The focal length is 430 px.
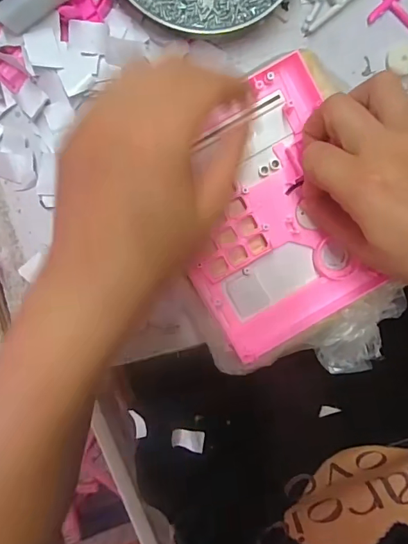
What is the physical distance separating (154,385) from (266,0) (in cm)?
35.5

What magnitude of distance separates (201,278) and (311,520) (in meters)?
0.146

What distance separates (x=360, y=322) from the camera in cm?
30.0

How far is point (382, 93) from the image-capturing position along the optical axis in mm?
225

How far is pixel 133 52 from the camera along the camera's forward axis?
0.950 feet

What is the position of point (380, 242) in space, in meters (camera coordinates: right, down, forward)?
(0.093, -0.016, 0.220)

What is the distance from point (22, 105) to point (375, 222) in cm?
25.2

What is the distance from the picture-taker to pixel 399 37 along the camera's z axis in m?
0.293

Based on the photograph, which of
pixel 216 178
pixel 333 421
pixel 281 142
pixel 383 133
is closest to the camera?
pixel 216 178

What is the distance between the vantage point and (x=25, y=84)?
293 mm

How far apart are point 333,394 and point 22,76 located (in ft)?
1.277

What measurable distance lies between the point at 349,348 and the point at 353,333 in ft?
0.061

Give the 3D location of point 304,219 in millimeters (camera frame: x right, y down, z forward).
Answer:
(69, -37, 288)

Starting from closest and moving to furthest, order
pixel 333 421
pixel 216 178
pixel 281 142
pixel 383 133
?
pixel 216 178, pixel 383 133, pixel 281 142, pixel 333 421

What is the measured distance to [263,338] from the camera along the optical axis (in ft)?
0.971

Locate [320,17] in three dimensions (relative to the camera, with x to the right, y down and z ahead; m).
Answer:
(0.084, -0.184, 0.287)

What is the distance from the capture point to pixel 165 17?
28.1 centimetres

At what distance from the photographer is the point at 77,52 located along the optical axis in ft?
0.931

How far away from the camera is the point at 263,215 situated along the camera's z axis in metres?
0.288

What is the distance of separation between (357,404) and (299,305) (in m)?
0.186

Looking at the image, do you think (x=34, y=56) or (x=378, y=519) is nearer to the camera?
(x=378, y=519)

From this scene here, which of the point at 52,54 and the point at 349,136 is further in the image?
the point at 52,54

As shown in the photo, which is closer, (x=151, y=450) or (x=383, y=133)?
(x=383, y=133)
